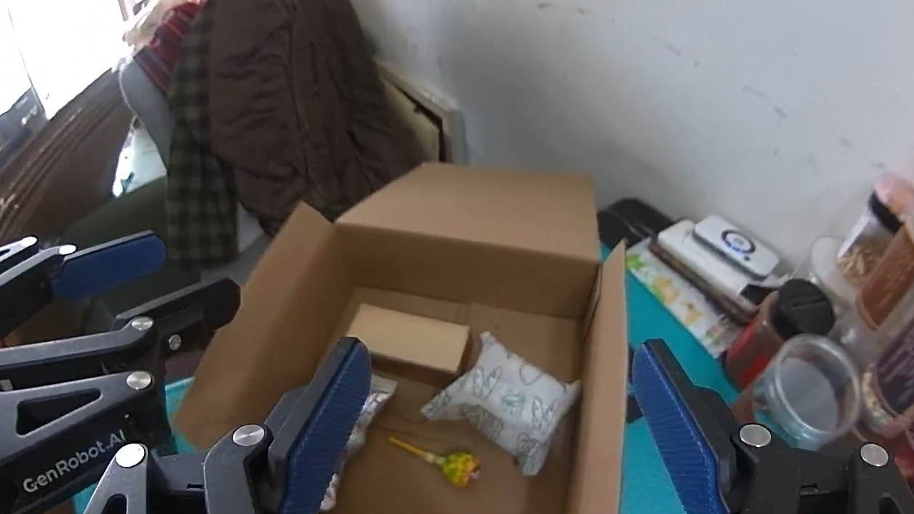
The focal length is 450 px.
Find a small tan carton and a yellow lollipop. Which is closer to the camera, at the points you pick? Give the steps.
Small tan carton: at (414, 345), depth: about 34.4 cm
Yellow lollipop: at (450, 464), depth: about 29.1 cm
Comparison: 29.1 < 34.4
Closer to the camera: yellow lollipop
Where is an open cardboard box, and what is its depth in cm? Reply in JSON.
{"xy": [599, 381], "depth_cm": 26.9}
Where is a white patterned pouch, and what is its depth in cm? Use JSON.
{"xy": [512, 399], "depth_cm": 30.2}
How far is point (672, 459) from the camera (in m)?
0.08
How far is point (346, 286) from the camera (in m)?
0.41
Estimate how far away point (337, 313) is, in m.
0.39
